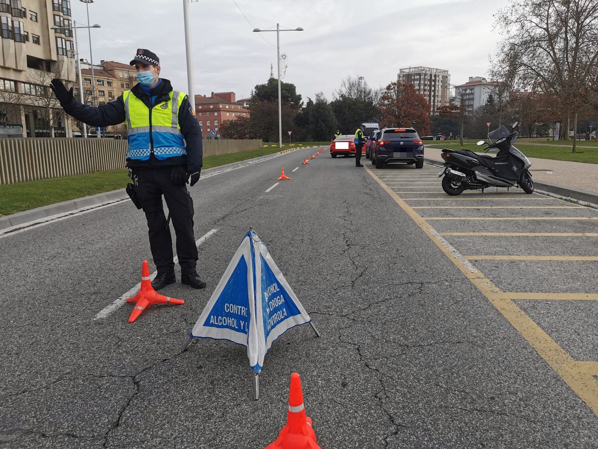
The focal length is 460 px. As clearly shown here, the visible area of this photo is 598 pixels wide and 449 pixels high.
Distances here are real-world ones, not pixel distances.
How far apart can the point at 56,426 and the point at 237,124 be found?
2955 inches

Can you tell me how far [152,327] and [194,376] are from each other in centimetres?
94

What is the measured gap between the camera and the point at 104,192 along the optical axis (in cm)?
1178

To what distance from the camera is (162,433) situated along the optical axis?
242 centimetres

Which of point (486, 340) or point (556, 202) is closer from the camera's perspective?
point (486, 340)

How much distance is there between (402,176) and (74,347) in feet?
47.0

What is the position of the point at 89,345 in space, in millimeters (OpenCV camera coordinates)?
(-1553, 895, 3436)

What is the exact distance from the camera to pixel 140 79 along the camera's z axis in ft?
14.4

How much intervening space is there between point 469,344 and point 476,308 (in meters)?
0.77

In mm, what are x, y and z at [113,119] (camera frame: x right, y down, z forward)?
(-1807, -1019, 4523)

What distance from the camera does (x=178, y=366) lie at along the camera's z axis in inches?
122

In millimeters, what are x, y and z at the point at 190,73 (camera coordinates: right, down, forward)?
(-4492, -6254, 19234)

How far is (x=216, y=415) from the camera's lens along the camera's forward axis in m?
2.56

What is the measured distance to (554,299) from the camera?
14.0 feet

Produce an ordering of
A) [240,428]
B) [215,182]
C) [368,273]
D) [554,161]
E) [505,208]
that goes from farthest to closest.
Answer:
1. [554,161]
2. [215,182]
3. [505,208]
4. [368,273]
5. [240,428]

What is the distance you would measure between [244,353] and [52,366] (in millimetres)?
1289

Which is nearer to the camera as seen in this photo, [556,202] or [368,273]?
[368,273]

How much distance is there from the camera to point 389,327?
3.68m

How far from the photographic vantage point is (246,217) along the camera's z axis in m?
8.65

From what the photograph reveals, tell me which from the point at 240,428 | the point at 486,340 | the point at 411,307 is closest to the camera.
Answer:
the point at 240,428

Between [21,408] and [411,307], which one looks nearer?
[21,408]

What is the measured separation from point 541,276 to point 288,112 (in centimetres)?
7629

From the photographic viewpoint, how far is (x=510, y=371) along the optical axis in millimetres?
2984
